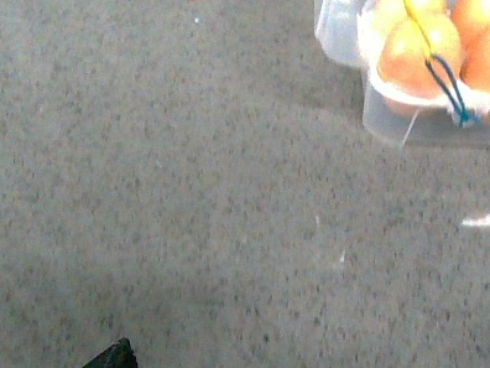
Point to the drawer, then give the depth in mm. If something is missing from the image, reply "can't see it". can't see it
Where in the image do you see the box, and how far from the camera (in mm)? If something is missing from the image, reply "can't see it". [417, 125], 262 mm
